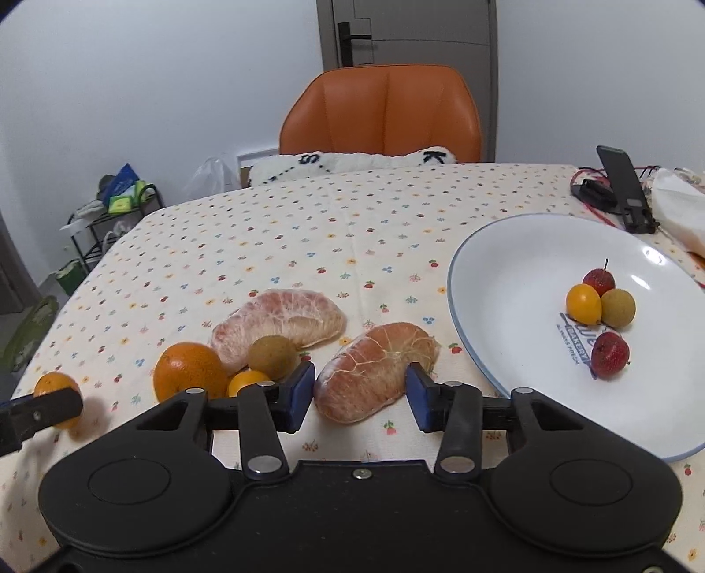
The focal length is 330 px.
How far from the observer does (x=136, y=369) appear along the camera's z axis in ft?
0.61

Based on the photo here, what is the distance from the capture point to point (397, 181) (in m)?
0.40

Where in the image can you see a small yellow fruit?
(246, 381)

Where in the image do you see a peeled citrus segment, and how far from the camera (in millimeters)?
(375, 370), 155 millimeters

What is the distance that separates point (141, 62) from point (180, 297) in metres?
1.72

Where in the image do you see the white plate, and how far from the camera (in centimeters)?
[506,264], 21.0 centimeters

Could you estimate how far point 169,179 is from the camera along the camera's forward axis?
4.922 feet

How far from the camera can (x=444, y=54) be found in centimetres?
126.5

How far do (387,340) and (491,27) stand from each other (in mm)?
1785

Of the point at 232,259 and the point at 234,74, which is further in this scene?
the point at 234,74

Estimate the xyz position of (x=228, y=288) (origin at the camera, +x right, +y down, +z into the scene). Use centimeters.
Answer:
(-10.8, -0.3, 25.0)

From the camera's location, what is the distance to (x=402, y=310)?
0.21 metres

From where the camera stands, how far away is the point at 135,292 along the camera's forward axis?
0.26 metres

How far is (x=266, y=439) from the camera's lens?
0.07 m

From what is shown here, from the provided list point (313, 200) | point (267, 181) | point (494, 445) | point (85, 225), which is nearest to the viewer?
point (494, 445)

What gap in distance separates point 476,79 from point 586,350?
168.5 centimetres

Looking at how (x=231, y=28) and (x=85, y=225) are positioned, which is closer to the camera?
(x=231, y=28)

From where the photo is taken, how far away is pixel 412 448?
0.460ft

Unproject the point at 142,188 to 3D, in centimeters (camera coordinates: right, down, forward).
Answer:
(-113.5, -53.3, 136.5)

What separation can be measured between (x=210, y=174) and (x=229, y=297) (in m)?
1.32
